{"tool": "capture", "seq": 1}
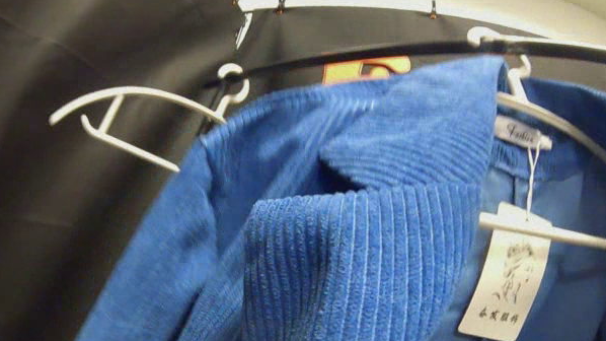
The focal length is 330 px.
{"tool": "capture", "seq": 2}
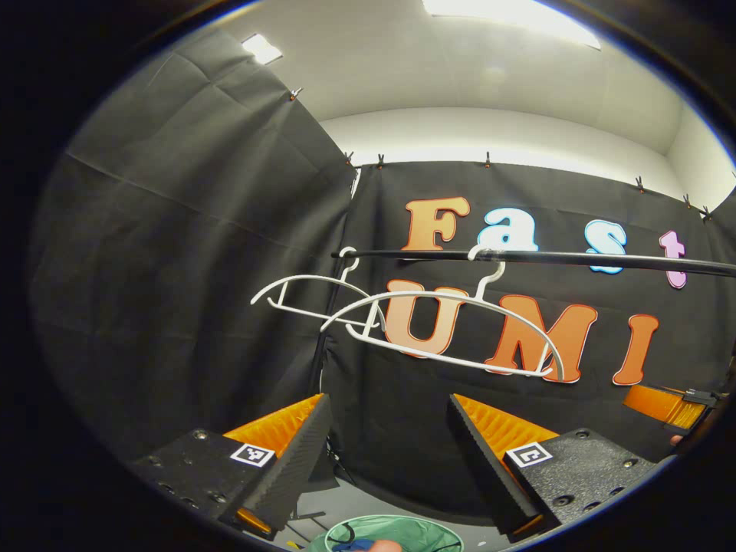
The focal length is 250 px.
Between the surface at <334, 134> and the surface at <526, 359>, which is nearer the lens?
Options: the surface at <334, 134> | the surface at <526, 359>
the surface at <526, 359>
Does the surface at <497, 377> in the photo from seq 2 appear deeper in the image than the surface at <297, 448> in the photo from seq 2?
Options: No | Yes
Yes
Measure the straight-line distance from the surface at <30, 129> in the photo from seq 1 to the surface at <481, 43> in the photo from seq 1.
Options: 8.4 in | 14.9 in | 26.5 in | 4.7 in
26.5 in
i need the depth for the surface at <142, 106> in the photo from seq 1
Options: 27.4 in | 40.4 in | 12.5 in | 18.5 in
27.4 in
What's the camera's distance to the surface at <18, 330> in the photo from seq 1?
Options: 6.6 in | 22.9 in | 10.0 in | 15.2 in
15.2 in
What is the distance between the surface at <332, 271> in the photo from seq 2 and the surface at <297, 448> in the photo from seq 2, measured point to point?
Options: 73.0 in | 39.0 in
39.0 in
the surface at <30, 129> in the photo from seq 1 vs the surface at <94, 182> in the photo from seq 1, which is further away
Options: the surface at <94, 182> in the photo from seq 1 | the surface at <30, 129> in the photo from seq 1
the surface at <94, 182> in the photo from seq 1
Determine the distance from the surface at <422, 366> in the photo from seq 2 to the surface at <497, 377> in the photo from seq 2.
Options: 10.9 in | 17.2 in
10.9 in
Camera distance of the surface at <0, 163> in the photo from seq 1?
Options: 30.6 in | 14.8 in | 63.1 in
14.8 in
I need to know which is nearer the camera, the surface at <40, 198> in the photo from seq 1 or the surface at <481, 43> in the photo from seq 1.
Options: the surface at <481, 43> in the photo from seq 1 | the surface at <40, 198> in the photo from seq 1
the surface at <481, 43> in the photo from seq 1
